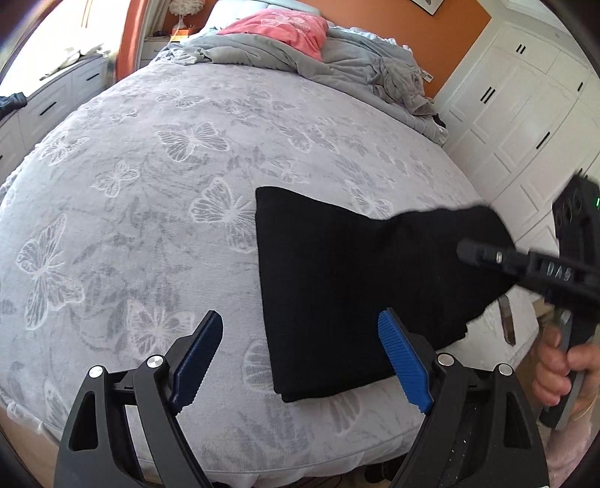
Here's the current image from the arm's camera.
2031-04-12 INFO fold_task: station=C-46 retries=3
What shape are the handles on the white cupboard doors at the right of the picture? Thin, straight bars
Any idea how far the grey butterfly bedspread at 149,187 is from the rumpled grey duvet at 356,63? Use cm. 148.6 cm
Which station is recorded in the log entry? C-46
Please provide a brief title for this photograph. Gripper Handling Black Fabric in a Bedroom
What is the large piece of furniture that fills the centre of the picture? It is a bed.
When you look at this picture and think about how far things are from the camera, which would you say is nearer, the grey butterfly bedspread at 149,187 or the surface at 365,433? The surface at 365,433
